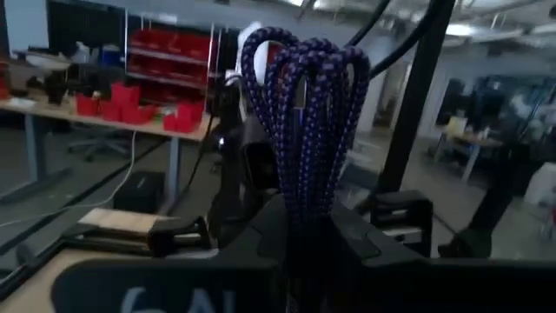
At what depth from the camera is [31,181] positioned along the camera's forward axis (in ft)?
8.679

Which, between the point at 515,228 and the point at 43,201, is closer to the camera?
the point at 43,201

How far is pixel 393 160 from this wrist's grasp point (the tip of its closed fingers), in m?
0.583

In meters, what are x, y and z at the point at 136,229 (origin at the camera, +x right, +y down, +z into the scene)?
(-0.392, 0.192, 0.767)

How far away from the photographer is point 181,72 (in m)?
4.667

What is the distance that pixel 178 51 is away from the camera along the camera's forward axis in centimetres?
466.5

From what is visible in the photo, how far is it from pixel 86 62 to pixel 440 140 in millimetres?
5991

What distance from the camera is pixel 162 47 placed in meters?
4.633

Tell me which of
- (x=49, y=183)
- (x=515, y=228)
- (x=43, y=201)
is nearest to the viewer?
(x=43, y=201)

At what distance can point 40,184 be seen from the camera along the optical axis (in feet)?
8.818

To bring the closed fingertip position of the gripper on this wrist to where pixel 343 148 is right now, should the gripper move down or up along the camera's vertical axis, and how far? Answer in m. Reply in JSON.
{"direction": "up", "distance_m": 0.022}

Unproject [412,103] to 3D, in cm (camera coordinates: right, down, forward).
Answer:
(28.0, -11.7, 59.2)

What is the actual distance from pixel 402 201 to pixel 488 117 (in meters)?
5.909

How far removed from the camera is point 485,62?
4.912 meters

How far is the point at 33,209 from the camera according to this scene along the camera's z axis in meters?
2.344

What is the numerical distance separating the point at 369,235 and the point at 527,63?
646.1cm

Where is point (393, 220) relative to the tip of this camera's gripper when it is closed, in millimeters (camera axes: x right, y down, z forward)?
(66, 22, 76)

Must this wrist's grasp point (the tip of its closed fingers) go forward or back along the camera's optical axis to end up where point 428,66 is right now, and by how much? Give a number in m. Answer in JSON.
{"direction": "forward", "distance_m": 0.453}

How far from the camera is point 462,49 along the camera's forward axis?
4949 millimetres

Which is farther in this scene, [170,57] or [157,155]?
[170,57]

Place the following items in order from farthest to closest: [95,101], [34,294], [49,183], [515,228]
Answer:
[515,228] → [49,183] → [95,101] → [34,294]

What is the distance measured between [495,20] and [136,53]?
6.072m

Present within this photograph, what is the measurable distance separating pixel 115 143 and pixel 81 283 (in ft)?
14.961

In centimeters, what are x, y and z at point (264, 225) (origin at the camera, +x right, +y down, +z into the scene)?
(-0.4, 1.8, 7.6)

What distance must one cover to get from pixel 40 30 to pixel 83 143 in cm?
232.4

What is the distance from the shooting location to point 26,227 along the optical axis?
6.978 ft

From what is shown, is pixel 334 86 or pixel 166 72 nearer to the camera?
pixel 334 86
